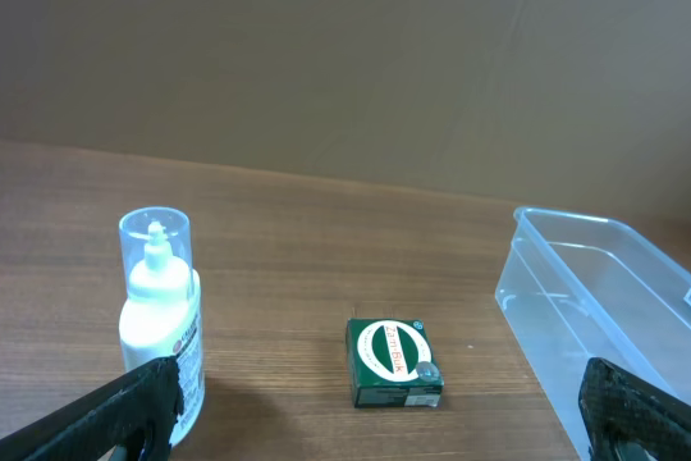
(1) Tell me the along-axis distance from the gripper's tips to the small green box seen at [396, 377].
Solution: 14 centimetres
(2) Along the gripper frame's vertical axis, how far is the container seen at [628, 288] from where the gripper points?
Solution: 16 centimetres down
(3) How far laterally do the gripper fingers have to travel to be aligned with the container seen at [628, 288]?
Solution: 24 centimetres right
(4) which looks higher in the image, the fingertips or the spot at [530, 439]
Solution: the fingertips
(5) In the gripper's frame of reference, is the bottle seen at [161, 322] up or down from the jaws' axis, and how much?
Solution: 5 centimetres down
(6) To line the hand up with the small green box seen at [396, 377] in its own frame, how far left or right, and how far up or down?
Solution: 1 centimetre right / 14 centimetres down
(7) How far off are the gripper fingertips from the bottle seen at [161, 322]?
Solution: 15 centimetres
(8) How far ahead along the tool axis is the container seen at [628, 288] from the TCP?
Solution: 27 centimetres
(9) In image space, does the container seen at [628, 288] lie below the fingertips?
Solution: no
